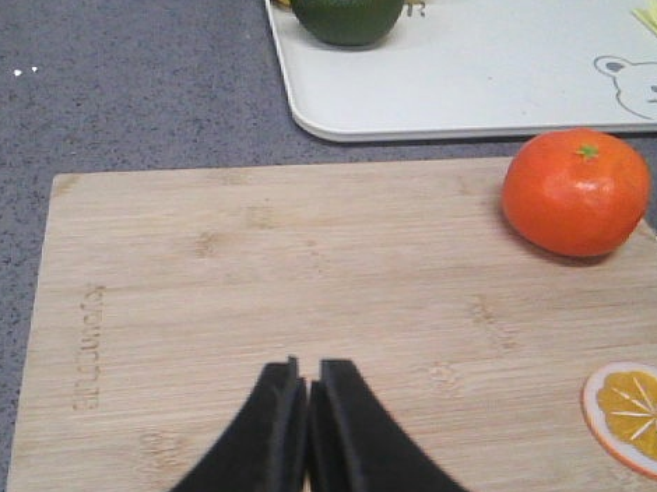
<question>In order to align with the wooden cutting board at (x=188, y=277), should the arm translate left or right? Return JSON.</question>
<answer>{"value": "left"}</answer>
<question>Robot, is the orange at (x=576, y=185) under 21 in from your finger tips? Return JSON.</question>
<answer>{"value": true}</answer>
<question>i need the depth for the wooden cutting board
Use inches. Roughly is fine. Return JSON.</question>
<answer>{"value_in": 13}</answer>
